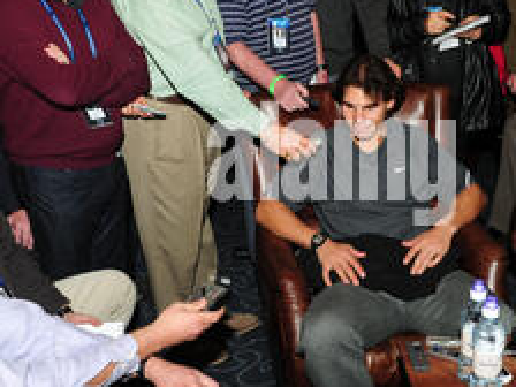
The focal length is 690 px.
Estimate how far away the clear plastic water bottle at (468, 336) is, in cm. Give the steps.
Endpoints: (480, 279), (459, 377)
Real span ~ 29.7 cm
Span in pixels = sqrt((480 - 459)**2 + (377 - 279)**2) = 100 px
Depth = focal length * real span / span in pixels = 690 * 29.7 / 100 = 204.9 cm
